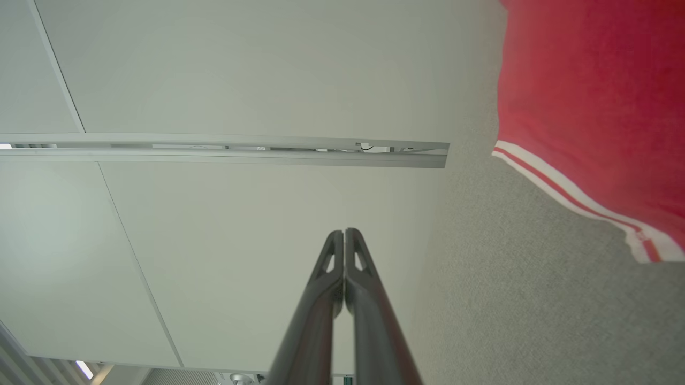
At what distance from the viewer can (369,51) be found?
1.986 feet

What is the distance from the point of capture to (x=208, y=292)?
3.272 ft

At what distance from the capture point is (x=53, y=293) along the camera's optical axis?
3.433 ft

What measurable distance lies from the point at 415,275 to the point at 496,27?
75.5 centimetres

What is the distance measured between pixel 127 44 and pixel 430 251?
856 mm

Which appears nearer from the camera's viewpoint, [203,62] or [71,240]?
[203,62]

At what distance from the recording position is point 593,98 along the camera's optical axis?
0.114 m

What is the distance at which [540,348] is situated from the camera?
193mm

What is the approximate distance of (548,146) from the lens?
14.6 cm

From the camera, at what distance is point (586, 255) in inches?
6.27

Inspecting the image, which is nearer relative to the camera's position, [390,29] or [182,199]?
[390,29]

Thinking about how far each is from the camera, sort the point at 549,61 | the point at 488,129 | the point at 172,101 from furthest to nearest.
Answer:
the point at 172,101
the point at 488,129
the point at 549,61

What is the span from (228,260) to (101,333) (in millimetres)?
825

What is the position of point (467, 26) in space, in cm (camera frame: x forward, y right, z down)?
(56.5, 27.5, -41.1)

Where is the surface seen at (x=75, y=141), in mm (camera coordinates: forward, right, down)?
(750, -793, -213)

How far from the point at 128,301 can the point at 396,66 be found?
1.289 meters

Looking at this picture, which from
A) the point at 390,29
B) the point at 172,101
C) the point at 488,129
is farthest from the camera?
the point at 172,101

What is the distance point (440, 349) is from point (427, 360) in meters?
0.080

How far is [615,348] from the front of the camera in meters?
0.139

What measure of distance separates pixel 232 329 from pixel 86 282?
0.596 metres

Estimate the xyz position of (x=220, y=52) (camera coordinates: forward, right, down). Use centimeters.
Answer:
(62.4, -29.4, -38.9)

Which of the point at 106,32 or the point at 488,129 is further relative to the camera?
the point at 106,32

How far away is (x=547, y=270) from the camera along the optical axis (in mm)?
190
